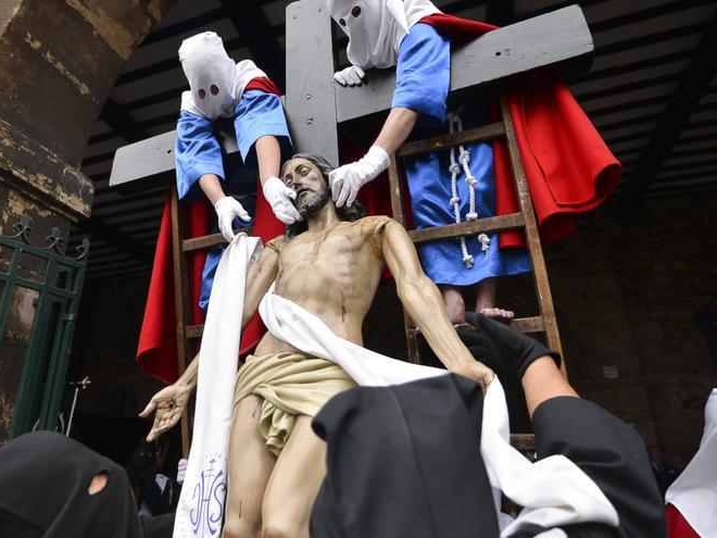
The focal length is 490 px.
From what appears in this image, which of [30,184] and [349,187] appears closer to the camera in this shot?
[349,187]

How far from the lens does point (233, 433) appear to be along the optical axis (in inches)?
57.9

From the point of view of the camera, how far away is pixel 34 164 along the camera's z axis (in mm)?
2453

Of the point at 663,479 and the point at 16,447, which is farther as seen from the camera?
the point at 663,479

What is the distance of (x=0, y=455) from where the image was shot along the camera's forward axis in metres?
1.12

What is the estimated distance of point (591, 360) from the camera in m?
6.20

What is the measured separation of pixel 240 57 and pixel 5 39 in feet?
6.98

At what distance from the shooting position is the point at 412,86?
6.10ft

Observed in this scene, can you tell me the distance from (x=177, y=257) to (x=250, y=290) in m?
0.61

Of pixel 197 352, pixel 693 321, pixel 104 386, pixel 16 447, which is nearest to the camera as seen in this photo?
pixel 16 447

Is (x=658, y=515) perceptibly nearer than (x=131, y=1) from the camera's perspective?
Yes

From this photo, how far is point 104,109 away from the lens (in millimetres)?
4678

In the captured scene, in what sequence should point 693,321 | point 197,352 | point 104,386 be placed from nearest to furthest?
point 197,352 → point 693,321 → point 104,386

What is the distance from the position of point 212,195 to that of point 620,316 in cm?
590

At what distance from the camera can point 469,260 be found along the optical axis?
72.5 inches

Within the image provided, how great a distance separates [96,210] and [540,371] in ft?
23.4

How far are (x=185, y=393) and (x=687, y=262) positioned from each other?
703 cm

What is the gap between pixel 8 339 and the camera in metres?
2.22

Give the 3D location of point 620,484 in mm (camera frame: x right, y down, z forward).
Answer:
(364, 299, 685)

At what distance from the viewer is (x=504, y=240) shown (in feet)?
6.01

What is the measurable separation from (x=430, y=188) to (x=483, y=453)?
131 cm

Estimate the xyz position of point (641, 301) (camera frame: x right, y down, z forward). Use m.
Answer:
(3.72, 0.43, 6.49)

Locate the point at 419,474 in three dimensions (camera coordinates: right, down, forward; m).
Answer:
(0.07, 0.22, 0.54)
